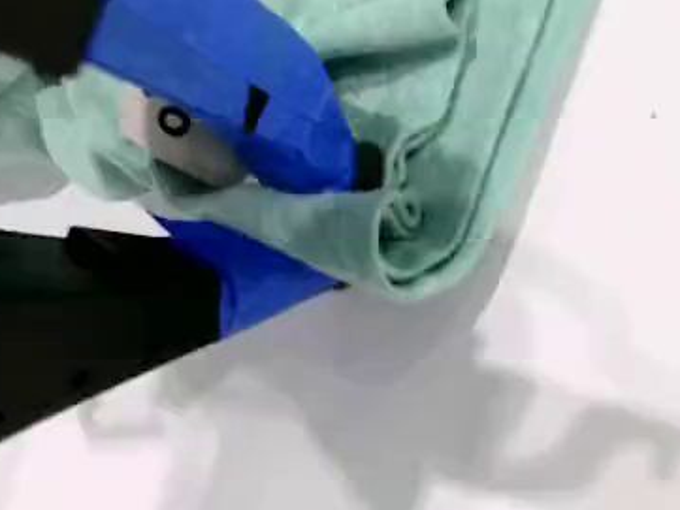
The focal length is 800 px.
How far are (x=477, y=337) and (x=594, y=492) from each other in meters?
0.030

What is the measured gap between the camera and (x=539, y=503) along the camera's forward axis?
0.382ft

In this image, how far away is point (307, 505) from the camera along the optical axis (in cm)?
14.5

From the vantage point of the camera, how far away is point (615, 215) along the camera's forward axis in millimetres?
110

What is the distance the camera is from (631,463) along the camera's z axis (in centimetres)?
10.7

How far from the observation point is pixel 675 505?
10.4 cm

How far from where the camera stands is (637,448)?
107mm

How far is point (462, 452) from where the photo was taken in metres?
0.125

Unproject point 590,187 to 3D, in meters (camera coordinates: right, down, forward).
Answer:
(0.036, -0.011, 0.113)

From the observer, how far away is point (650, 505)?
0.348 ft

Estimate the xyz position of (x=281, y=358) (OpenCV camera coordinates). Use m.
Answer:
(-0.010, 0.021, 0.149)

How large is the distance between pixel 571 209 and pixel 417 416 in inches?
1.77

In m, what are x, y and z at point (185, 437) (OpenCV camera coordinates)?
(-0.030, 0.040, 0.165)

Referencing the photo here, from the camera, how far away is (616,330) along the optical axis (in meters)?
0.108

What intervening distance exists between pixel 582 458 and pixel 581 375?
0.043 ft

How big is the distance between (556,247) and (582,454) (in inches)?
1.30
